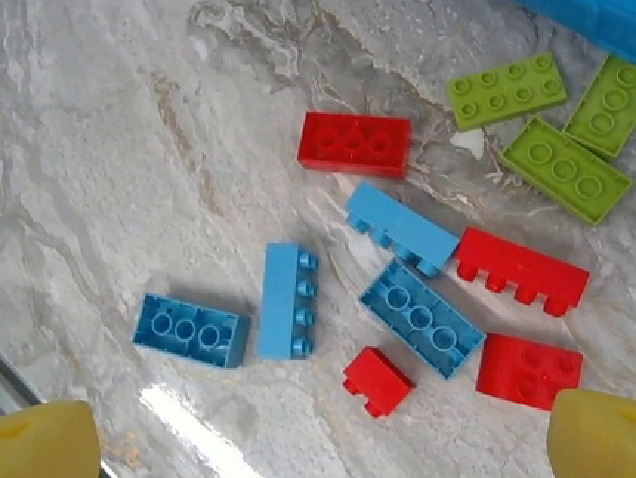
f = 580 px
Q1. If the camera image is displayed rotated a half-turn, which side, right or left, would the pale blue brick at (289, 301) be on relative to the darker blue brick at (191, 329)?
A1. Left.

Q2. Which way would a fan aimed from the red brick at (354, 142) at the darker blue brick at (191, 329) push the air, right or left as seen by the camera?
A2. Left.

